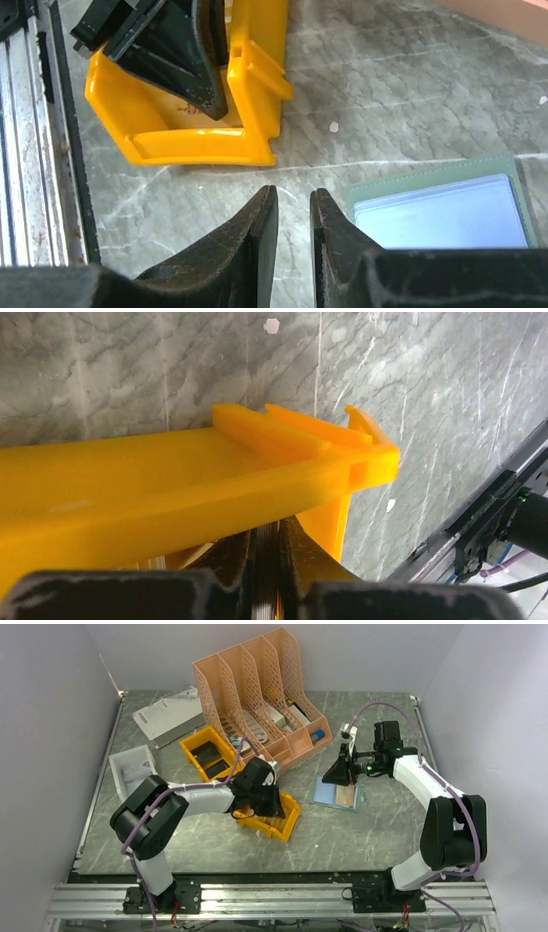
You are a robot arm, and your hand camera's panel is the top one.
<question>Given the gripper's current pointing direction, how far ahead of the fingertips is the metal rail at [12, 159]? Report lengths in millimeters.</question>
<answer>About 163 mm along the axis.</answer>
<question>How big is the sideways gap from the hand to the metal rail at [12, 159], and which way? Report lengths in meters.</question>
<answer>Estimate: 0.291 m left.</answer>
